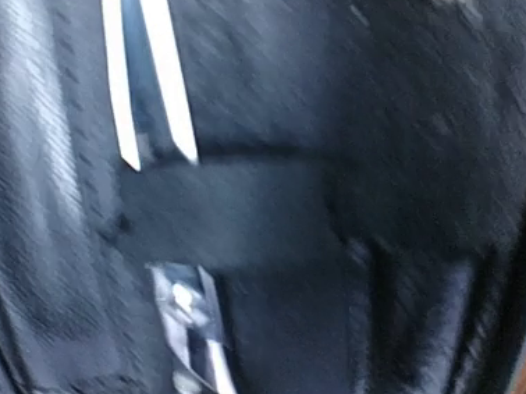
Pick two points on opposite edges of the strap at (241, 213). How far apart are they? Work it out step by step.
Physical size ≈ 3.7 cm
Endpoints: (125, 220), (327, 208)
Size in the image = √((327 − 125)² + (220 − 208)²) = 202 px
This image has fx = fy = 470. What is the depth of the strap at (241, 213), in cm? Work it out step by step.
Distance = focal length × physical size ÷ size in the image = 470 × 3.7 ÷ 202 = 8.6 cm
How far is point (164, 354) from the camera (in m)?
0.10
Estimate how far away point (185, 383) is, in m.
0.10
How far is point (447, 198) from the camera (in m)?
0.08
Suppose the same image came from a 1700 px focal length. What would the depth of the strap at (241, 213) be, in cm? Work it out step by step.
Distance = focal length × physical size ÷ size in the image = 1700 × 3.7 ÷ 202 = 31.1 cm
